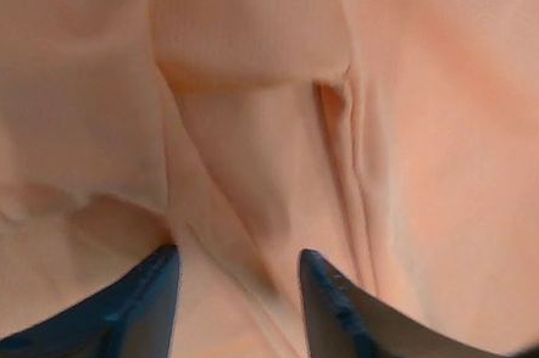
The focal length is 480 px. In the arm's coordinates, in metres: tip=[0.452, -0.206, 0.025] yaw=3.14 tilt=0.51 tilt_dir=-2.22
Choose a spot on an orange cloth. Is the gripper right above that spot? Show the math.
Orange cloth: pixel (251, 83)
Spot straight below the gripper: (229, 247)
Gap right in the image ≈ 0.007 m
Gap up in the image ≈ 0.054 m
Image right, in the arm's axes = (cos(yaw), sin(yaw)) = (cos(3.14), sin(3.14)) = (-1.000, 0.002)
Image up, in the arm's axes = (-sin(yaw), cos(yaw)) = (-0.002, -1.000)
Move = gap right * image right + gap up * image up = 0.007 * (-1.000, 0.002) + 0.054 * (-0.002, -1.000) = (-0.007, -0.054) m
New position = tip + move = (0.452, -0.206) + (-0.007, -0.054) = (0.445, -0.260) m
Length of the move = sqrt((-0.007)^2 + (-0.054)^2) = 0.054 m
Lined up (within 0.02 m)? 0.054 >= 0.02, so no
